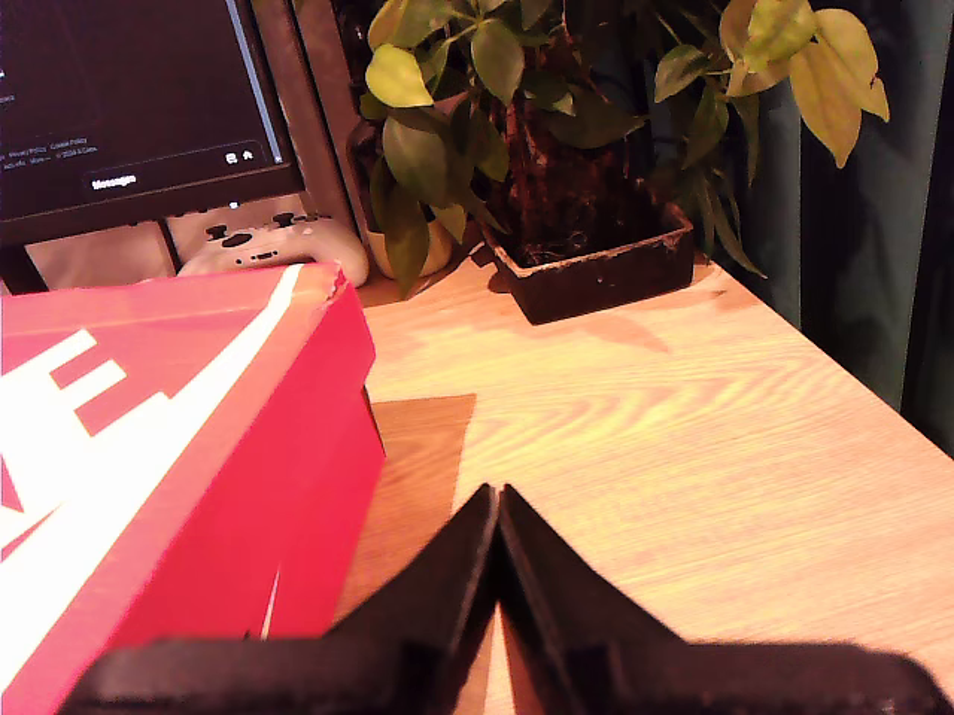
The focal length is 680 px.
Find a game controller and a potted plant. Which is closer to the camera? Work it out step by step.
Game controller: at (300, 239), depth ≈ 54.3 cm
Potted plant: at (501, 130), depth ≈ 43.7 cm
Comparison: 43.7 < 54.3
Closer to the camera: potted plant
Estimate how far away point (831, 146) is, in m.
0.37
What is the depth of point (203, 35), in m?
0.38
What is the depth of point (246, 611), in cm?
20.5
